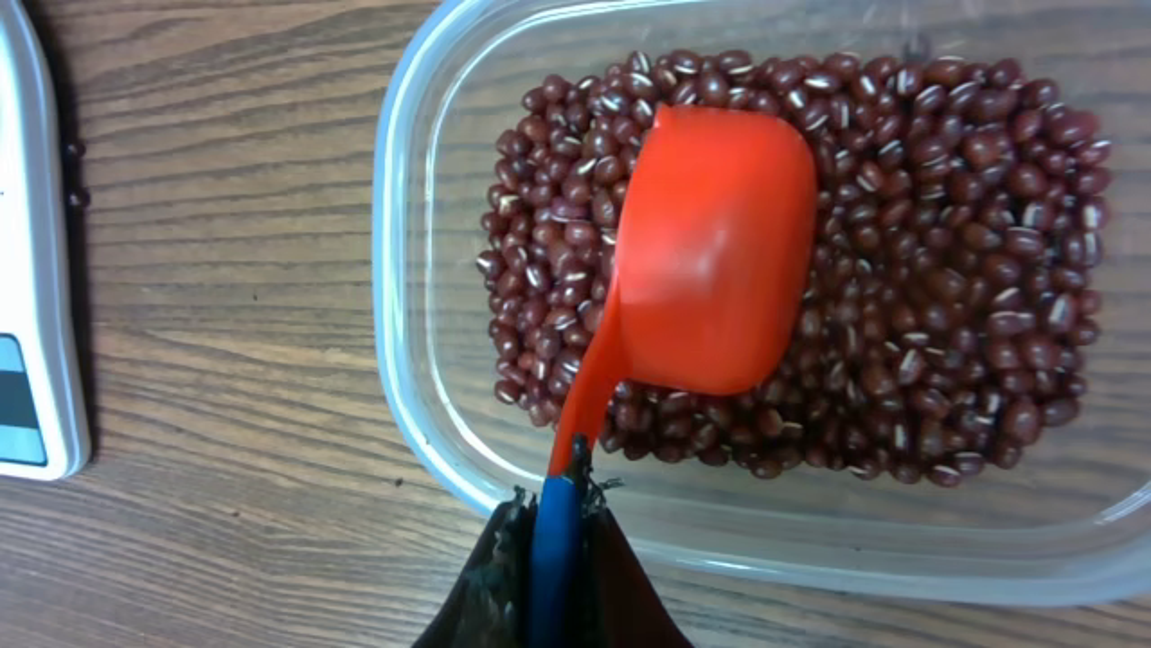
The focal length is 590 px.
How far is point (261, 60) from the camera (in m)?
0.208
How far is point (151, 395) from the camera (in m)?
0.235
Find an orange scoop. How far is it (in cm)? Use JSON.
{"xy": [741, 272], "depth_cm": 10.7}
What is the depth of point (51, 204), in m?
0.222
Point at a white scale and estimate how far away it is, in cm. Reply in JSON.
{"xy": [45, 447], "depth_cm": 23.0}
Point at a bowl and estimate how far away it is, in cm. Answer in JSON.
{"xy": [1029, 539], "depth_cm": 16.0}
